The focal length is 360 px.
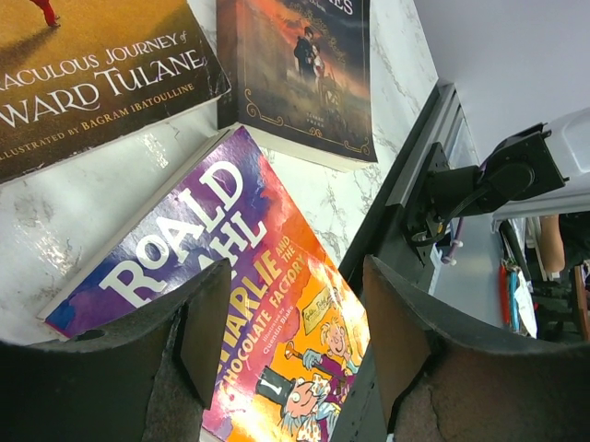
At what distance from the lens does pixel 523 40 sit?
0.578 m

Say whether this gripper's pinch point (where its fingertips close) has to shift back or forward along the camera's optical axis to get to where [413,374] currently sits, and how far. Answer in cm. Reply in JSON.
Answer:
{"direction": "back", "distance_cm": 6.6}

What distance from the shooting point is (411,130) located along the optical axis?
0.478 metres

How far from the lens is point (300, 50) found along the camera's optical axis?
0.263 metres

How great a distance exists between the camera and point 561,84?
598 mm

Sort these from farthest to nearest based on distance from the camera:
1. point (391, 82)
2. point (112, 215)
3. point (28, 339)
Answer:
1. point (391, 82)
2. point (112, 215)
3. point (28, 339)

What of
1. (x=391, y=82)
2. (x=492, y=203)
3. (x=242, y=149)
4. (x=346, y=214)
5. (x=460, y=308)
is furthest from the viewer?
(x=460, y=308)

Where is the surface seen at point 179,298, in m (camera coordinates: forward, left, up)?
(0.100, 0.034, -0.021)

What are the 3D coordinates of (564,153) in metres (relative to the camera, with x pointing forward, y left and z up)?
(0.350, -0.259, 0.068)

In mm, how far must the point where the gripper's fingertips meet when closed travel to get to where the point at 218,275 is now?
36

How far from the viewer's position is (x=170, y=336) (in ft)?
0.261

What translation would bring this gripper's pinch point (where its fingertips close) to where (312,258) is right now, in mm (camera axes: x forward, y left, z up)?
(93, -9, -6)

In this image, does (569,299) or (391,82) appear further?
(569,299)

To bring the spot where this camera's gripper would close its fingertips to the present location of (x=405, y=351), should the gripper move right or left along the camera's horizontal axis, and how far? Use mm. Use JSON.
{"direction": "right", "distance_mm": 28}

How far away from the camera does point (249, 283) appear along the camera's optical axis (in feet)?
0.670

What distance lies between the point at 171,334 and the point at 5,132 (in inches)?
4.17

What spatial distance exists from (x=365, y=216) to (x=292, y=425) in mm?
199

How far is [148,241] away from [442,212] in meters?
0.376

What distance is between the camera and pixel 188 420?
9.2 centimetres

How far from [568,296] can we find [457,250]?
361.2cm

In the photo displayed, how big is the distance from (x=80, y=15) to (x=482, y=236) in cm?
70.2

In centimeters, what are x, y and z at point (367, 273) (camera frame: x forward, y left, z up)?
(13.8, -2.5, -1.9)

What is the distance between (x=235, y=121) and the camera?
212 mm

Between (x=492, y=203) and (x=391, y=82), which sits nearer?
(x=492, y=203)

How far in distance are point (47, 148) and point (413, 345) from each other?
0.474 ft

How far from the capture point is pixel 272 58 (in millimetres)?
240

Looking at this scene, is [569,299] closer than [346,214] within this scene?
No
